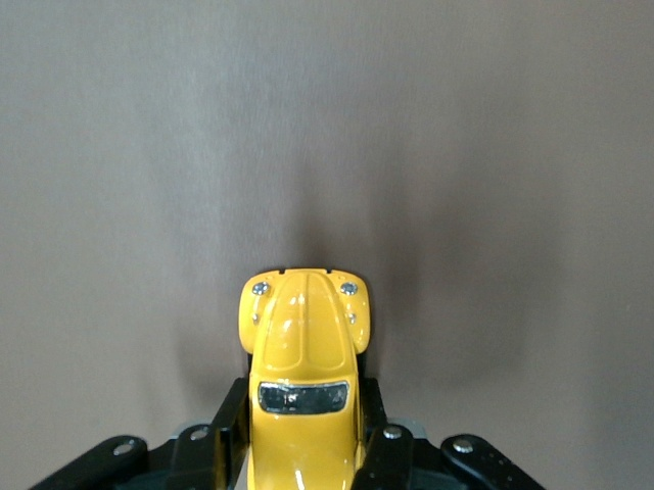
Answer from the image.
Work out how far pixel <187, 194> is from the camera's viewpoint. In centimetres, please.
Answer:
around 14.6 centimetres
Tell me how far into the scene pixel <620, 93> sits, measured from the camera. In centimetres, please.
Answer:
around 14.3 centimetres
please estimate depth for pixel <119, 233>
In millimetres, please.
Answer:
around 148 millimetres
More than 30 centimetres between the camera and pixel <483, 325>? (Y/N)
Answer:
N
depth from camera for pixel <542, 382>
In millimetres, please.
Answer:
around 161 millimetres
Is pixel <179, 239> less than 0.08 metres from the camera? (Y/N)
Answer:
N
